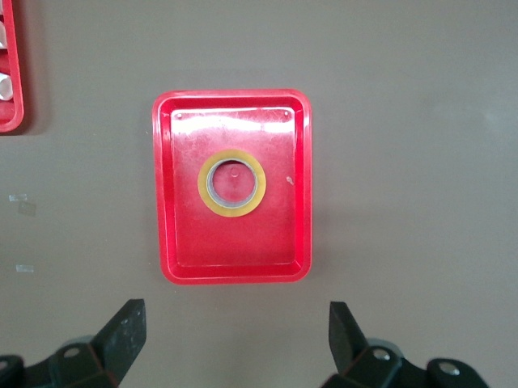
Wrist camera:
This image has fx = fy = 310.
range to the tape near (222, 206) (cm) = 51.6
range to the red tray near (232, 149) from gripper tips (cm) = 41.7
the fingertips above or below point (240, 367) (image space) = above
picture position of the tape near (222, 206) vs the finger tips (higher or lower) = higher
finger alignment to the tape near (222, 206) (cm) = 5.0 to the left, then 0.0 up
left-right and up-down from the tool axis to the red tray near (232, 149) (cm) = 3.5 to the left, then 9.5 up
